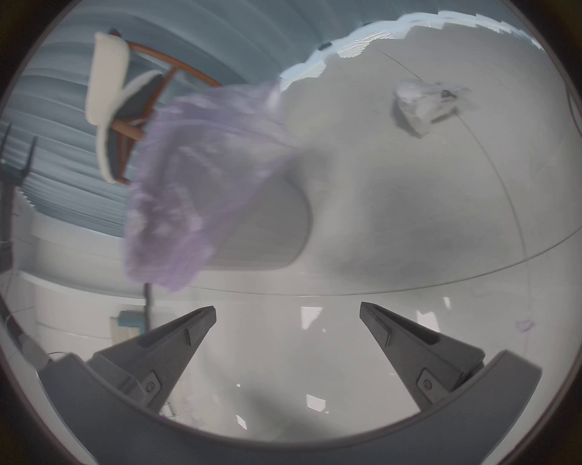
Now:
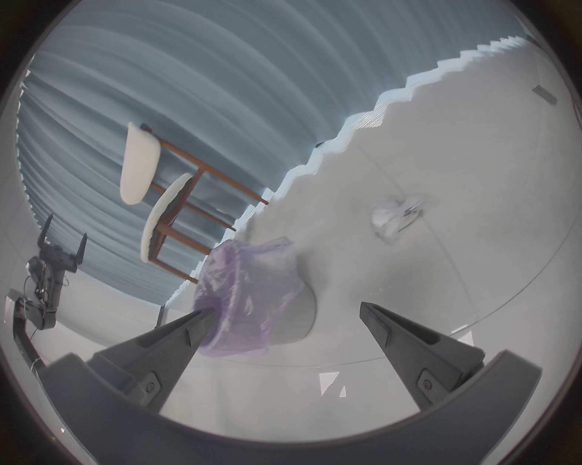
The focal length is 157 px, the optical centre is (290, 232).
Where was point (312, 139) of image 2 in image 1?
[316, 37]
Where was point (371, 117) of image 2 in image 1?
[392, 28]
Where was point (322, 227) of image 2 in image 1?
[322, 121]
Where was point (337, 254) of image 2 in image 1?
[342, 148]
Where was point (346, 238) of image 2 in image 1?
[356, 130]
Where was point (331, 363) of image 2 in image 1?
[324, 293]
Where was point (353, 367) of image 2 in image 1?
[357, 301]
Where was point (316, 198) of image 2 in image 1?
[316, 93]
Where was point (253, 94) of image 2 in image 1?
out of view
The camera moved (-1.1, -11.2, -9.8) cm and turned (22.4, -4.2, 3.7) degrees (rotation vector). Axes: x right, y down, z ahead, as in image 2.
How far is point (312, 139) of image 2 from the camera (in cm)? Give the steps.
Match in image 1: (316, 37)
Lens distortion: too large to triangulate
Depth by eye ~ 66.5 cm
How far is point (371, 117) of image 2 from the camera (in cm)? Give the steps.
Match in image 1: (392, 28)
Lens distortion: too large to triangulate
Depth by eye ~ 54.3 cm
